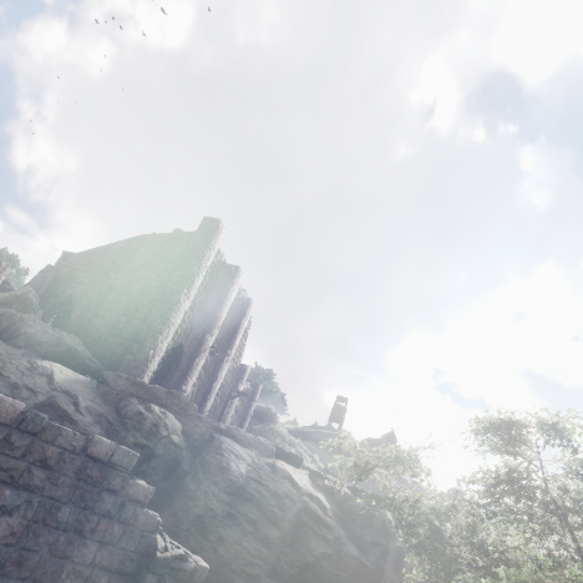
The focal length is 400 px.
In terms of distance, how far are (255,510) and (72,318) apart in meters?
16.8

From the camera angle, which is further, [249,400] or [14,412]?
[249,400]

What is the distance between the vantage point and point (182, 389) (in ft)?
85.1

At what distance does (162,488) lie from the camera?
15118 mm

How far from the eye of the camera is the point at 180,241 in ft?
87.8

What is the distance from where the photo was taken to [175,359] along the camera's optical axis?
84.5ft

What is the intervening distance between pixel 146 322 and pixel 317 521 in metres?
14.2

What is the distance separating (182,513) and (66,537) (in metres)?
8.49

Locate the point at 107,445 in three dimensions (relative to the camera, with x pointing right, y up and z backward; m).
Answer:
(-3.71, -3.12, -7.76)

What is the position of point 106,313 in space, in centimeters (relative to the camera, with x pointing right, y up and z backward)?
(-1147, -143, -2426)

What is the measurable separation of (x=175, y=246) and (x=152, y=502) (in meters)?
16.4

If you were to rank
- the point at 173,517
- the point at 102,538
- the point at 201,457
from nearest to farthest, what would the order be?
the point at 102,538 → the point at 173,517 → the point at 201,457

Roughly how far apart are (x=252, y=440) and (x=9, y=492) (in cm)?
1312

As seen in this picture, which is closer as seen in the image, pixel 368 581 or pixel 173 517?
pixel 173 517

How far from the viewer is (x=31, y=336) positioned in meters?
17.3

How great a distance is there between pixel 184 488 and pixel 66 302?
16.3 m

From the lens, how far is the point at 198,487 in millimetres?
15047

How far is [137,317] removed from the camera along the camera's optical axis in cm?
2375

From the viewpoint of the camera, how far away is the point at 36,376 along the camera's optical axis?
49.4 feet

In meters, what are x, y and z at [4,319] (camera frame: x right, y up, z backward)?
(-12.61, -1.28, -17.07)

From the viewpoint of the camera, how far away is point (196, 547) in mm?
13825

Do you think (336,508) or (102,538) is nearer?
(102,538)

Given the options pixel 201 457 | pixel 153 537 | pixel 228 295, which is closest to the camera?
pixel 153 537
